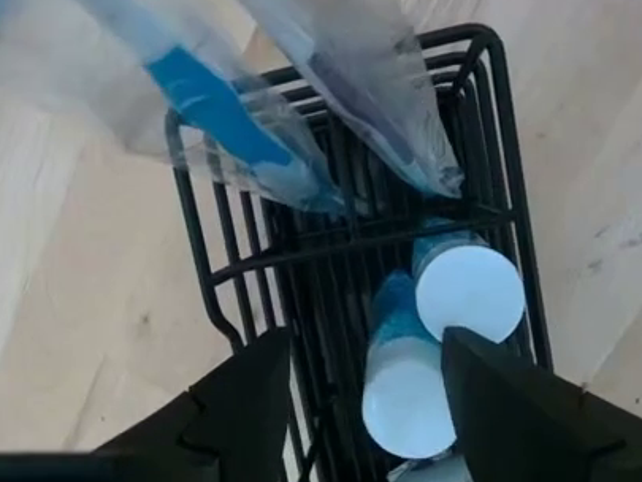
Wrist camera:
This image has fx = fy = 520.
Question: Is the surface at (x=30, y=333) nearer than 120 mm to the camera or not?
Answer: No.

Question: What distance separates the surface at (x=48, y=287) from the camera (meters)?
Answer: 0.235

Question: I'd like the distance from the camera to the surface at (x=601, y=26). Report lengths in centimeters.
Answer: 18.7

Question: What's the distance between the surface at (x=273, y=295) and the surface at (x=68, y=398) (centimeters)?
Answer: 11.5

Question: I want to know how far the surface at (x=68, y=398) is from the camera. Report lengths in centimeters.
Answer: 24.0

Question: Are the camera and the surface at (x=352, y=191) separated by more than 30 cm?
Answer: No.

